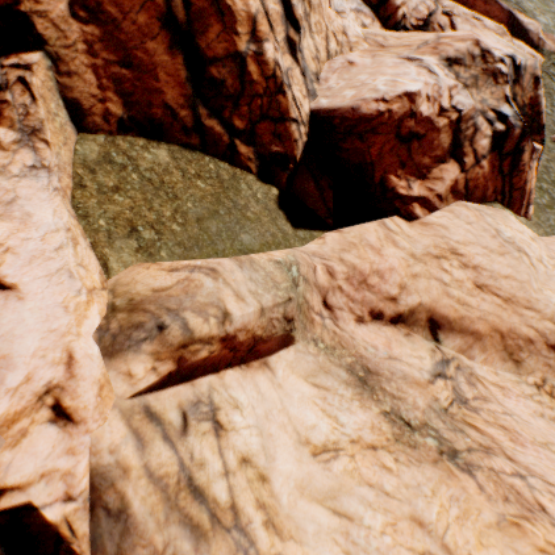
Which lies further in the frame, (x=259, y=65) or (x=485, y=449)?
(x=259, y=65)

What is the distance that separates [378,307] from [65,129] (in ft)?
40.8

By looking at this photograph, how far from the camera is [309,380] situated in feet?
42.1

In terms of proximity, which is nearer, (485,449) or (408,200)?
(485,449)

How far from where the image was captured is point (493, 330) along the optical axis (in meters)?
16.3

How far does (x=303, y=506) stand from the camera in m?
10.1

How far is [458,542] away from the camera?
10.2 metres

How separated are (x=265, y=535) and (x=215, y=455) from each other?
179 centimetres

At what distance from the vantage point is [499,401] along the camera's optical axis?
47.4ft

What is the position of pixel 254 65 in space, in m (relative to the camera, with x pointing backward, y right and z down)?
(-15.35, -0.90, -8.28)

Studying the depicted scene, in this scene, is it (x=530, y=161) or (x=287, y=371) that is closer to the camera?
(x=287, y=371)

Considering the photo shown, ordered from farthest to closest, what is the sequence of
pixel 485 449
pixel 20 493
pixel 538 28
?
pixel 538 28 → pixel 485 449 → pixel 20 493

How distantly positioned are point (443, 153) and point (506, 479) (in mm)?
12857

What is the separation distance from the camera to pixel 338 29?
2094cm

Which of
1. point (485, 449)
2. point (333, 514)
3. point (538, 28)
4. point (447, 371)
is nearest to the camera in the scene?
point (333, 514)

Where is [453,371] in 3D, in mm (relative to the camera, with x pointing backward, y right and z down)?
(-14658, 5685, 2938)

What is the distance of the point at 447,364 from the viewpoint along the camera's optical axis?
1476 centimetres

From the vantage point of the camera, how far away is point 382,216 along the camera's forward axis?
1897 centimetres

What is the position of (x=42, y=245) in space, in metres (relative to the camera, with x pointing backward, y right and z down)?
(-10.57, -6.11, -0.87)

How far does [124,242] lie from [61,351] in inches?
187

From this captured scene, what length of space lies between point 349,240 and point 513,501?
905cm

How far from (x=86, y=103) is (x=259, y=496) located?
1298 centimetres

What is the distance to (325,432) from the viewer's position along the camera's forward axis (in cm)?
1159
